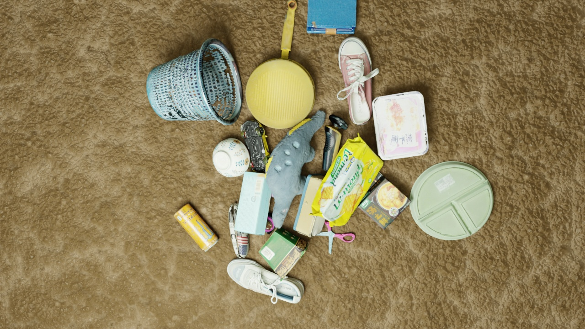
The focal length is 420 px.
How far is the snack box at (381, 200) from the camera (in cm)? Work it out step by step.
Edges: (375, 177), (408, 205)
Real size ≈ 12.2 cm
Size in the image = √((408 − 375)² + (205 − 177)²) = 43 px
Distance from the camera = focal length × real size ÷ size in the image = 420 × 12.2 ÷ 43 = 119.2 cm
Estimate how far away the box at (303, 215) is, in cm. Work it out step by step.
Edges: (321, 175), (305, 235)
Real size ≈ 17.5 cm
Size in the image = √((321 − 305)² + (235 − 175)²) = 62 px
Distance from the camera = focal length × real size ÷ size in the image = 420 × 17.5 ÷ 62 = 118.5 cm
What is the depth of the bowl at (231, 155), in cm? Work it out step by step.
Edges: (231, 137), (231, 177)
Real size ≈ 11.3 cm
Size in the image = 177 − 137 = 40 px
Distance from the camera = focal length × real size ÷ size in the image = 420 × 11.3 ÷ 40 = 118.7 cm
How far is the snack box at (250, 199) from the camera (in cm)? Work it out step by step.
Edges: (259, 172), (249, 234)
Real size ≈ 17.5 cm
Size in the image = √((259 − 249)² + (234 − 172)²) = 63 px
Distance from the camera = focal length × real size ÷ size in the image = 420 × 17.5 ÷ 63 = 116.7 cm
